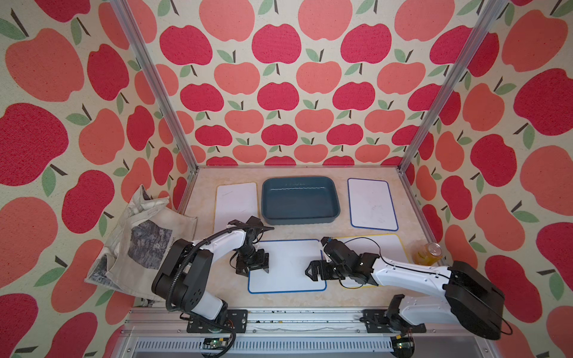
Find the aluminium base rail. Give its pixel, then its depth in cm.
(138, 337), 72.9 cm
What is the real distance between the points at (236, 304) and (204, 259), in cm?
44.0
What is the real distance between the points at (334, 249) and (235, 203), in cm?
58.7
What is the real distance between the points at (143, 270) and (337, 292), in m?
0.713
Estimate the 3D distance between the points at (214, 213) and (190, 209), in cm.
12.6
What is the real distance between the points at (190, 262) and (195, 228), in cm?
51.8
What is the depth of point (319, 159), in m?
1.245
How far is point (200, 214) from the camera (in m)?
1.043
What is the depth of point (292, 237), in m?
0.962
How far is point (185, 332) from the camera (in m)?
0.737
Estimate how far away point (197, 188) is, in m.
1.141
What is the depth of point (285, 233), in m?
0.973
